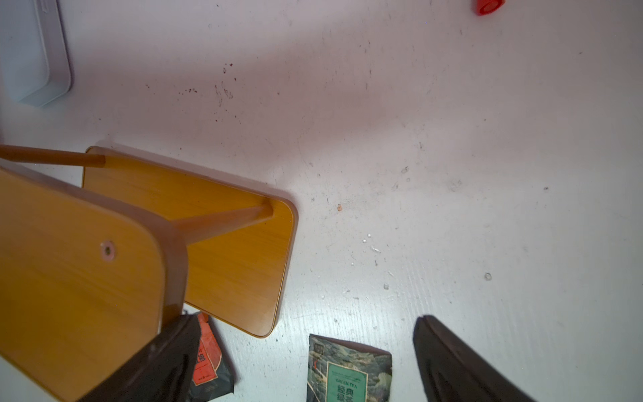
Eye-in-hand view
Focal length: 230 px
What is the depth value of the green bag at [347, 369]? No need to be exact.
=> 21 centimetres
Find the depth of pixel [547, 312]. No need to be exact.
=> 17 centimetres
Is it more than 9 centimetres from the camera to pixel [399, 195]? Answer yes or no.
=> yes
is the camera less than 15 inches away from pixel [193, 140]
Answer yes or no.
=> yes
